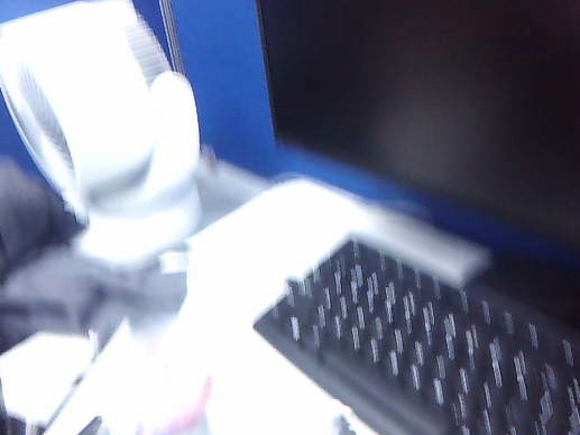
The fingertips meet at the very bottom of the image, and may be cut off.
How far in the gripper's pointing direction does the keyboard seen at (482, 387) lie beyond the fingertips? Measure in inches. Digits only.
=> 7.5
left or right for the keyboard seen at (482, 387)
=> right
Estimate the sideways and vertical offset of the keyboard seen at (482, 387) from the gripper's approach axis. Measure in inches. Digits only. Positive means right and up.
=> [6.3, -8.2]
